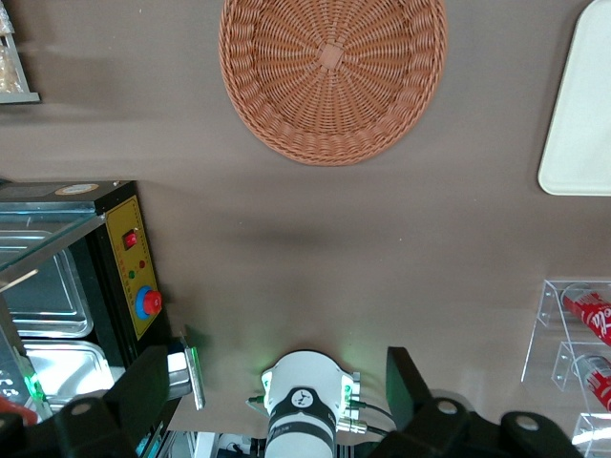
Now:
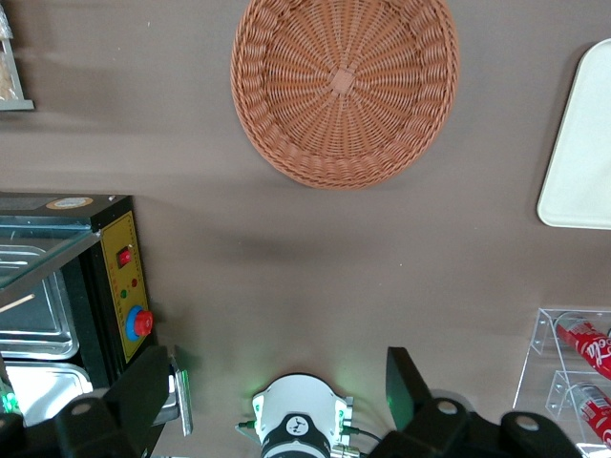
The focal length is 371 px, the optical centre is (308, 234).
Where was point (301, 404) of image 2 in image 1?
[306, 378]
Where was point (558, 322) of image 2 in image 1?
[565, 293]
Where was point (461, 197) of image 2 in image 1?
[458, 168]
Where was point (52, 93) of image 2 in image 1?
[54, 84]
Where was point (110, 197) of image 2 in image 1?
[114, 183]
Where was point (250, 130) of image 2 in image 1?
[241, 109]
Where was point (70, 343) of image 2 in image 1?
[85, 322]
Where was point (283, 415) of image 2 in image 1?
[288, 389]
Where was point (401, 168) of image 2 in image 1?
[393, 140]
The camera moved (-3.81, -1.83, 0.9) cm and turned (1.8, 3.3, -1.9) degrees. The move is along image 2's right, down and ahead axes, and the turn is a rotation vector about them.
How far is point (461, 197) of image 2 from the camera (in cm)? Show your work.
In image 1: (458, 168)
Lens distortion: small
With the camera's turn undone = (458, 168) rotated by (-1.8, -3.3, 1.9) degrees = (435, 186)
Disparity in x = 435 − 461 = -26 px
Pixels from centre = 435 − 308 = 127 px
Depth = (focal length × move right − pixels from centre × move ahead) / disparity = (371 × (-3.81) − 127 × 0.9) / (-26) = (-1413.51 − 114.3) / (-26) = -1527.81 / (-26) = 58.8 cm
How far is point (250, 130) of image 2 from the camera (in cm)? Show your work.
In image 1: (241, 109)
Lens distortion: small
With the camera's turn undone = (241, 109) rotated by (-1.8, -3.3, 1.9) degrees = (224, 118)
Disparity in x = 224 − 250 = -26 px
Pixels from centre = 224 − 308 = -84 px
Depth = (focal length × move right − pixels from centre × move ahead) / disparity = (371 × (-3.81) − (-84) × 0.9) / (-26) = (-1413.51 − (-75.6)) / (-26) = -1337.91 / (-26) = 51.5 cm
